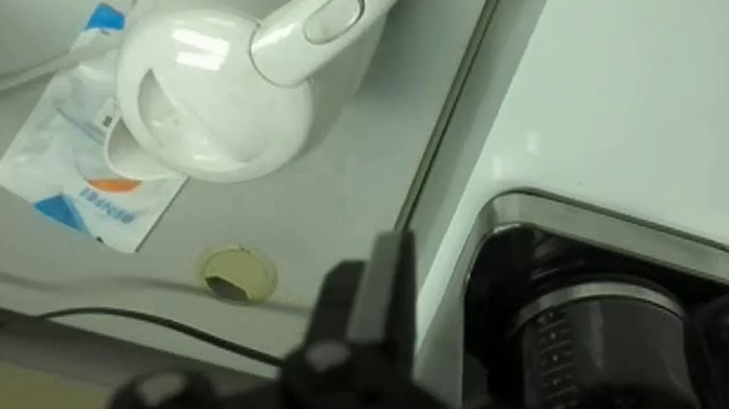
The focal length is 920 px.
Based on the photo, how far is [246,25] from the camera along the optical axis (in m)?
0.501

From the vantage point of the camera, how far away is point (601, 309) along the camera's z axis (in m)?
0.550

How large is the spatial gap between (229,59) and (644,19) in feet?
0.835

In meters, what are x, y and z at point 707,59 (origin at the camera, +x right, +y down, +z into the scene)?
(0.218, -0.093, 0.561)

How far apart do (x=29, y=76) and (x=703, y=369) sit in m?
0.571

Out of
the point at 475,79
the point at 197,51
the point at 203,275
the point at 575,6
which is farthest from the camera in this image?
the point at 203,275

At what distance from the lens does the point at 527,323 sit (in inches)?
22.94

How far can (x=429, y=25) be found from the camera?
73.6 centimetres

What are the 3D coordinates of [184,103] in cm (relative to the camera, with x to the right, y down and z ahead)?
(-9.6, -5.6, 51.7)

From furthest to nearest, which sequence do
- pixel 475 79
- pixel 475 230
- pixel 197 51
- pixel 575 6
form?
1. pixel 475 79
2. pixel 475 230
3. pixel 575 6
4. pixel 197 51

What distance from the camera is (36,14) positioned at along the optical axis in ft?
2.515

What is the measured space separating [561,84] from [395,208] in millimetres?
262

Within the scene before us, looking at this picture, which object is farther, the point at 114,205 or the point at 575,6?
the point at 114,205

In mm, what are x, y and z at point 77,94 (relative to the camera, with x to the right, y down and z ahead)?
(-233, -92, 793)

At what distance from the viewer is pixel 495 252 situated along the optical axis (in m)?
0.602

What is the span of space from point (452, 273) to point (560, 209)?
112mm

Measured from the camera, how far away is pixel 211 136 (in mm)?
528

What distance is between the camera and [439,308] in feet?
2.244

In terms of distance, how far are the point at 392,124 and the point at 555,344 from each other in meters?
0.291

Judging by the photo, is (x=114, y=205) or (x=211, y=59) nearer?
(x=211, y=59)

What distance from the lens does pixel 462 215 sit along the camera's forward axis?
2.168 ft

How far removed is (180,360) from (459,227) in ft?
1.108

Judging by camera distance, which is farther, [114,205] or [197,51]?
[114,205]
